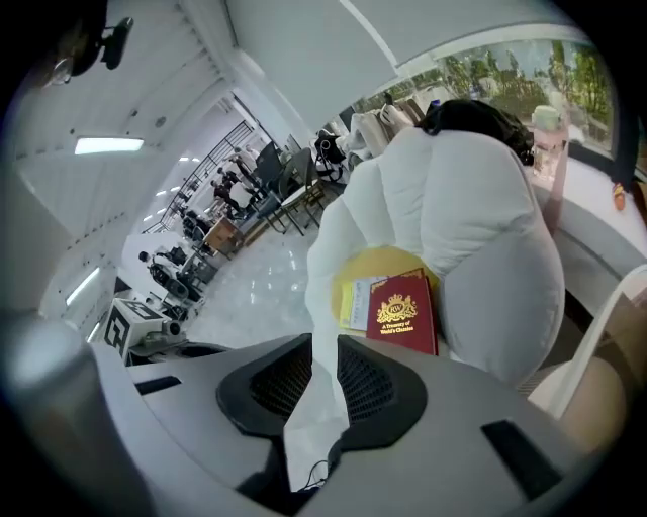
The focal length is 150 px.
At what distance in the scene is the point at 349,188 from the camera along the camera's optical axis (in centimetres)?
63.1

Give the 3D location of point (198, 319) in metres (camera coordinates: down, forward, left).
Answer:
(1.077, 2.223, 2.288)

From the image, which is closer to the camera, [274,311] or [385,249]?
[385,249]

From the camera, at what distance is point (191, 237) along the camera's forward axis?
3.21m

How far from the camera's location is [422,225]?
377 millimetres

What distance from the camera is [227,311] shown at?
5.567 feet

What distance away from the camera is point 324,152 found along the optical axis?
1.27 metres

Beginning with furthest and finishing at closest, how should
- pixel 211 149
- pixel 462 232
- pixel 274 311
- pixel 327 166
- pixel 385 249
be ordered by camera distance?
pixel 211 149 > pixel 327 166 > pixel 274 311 > pixel 385 249 > pixel 462 232

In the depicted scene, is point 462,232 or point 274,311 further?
point 274,311

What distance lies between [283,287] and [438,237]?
119.4 cm

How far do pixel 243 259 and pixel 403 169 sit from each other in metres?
2.77

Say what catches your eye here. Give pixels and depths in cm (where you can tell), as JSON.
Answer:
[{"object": "red hardback book", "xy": [404, 311], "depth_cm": 32.6}, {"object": "yellow-and-white leaflet", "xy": [357, 302], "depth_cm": 52.3}, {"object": "white flower-shaped sofa", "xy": [476, 202]}]

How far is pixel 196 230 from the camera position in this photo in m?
3.17

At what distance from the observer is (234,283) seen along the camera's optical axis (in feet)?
6.91

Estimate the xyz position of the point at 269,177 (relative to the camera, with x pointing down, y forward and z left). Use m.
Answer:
(-0.974, 1.586, 0.632)

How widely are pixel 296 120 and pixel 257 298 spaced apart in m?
2.38

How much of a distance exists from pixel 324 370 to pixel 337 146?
5.103 ft

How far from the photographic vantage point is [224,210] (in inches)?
129.95
